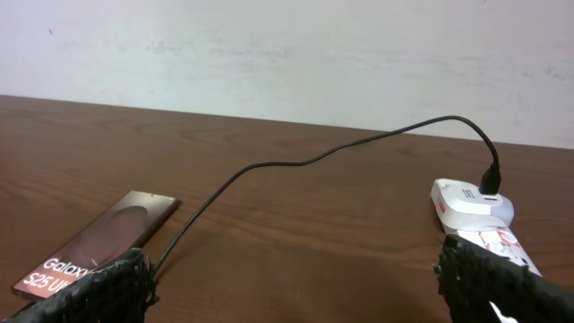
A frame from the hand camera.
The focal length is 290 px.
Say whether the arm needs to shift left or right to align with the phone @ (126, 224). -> Left
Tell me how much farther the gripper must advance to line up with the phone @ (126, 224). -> Roughly 198mm
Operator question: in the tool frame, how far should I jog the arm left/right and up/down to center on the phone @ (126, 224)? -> Left 182mm; down 134mm
